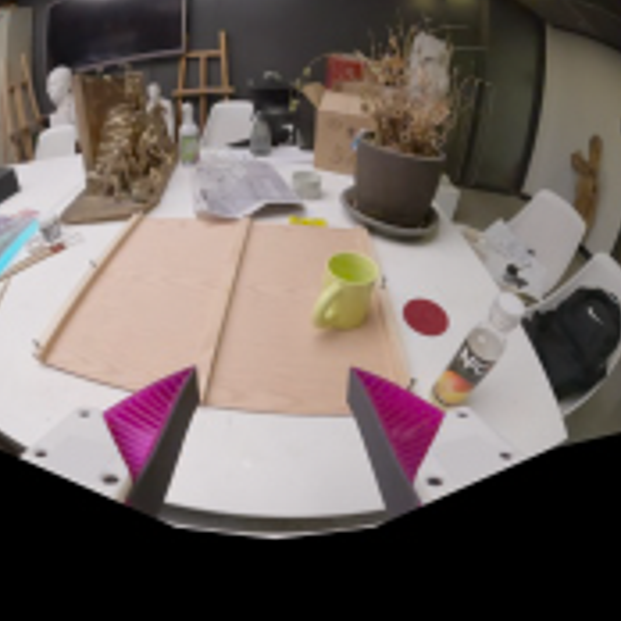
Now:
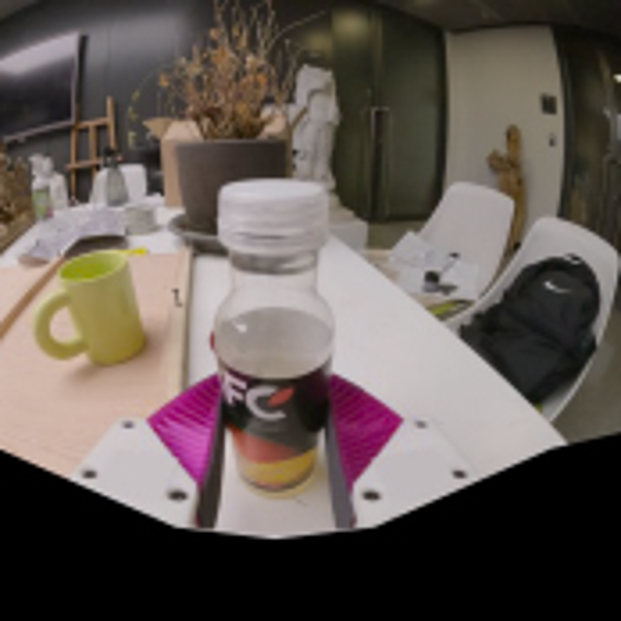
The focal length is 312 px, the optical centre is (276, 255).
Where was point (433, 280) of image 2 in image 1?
[512, 272]
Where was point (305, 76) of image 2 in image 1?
[420, 43]
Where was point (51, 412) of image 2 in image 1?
[317, 366]
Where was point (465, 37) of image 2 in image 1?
[564, 35]
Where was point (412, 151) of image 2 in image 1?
[506, 127]
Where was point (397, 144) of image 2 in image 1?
[494, 118]
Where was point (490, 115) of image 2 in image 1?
[579, 116]
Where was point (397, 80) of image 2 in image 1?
[501, 58]
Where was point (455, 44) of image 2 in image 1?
[554, 38]
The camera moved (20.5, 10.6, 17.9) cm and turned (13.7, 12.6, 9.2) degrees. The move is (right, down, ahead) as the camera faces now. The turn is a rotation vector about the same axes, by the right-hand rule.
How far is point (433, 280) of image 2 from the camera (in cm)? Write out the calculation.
Same point in image 1: (512, 272)
Lens distortion: too large to triangulate
Estimated depth ≈ 95.4 cm
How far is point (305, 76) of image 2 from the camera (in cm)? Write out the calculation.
Same point in image 1: (420, 43)
Lens distortion: too large to triangulate
Estimated depth ≈ 208.7 cm
